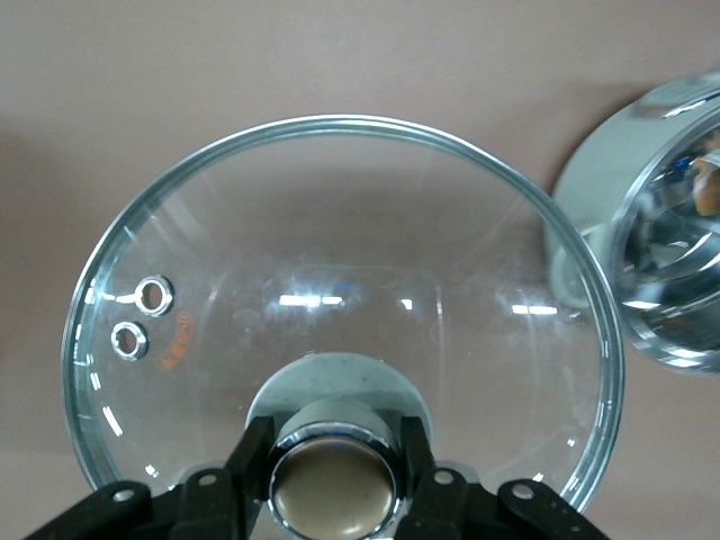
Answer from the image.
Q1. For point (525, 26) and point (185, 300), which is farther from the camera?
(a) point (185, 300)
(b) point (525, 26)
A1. b

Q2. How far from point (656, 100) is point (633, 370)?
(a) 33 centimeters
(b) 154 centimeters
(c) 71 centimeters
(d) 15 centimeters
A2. a

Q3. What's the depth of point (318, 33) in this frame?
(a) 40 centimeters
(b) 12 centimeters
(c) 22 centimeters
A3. a

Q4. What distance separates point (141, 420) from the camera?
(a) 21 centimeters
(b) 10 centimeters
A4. a

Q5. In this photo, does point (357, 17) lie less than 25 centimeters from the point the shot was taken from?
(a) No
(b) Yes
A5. a

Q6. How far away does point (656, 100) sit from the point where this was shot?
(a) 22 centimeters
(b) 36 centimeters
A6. b

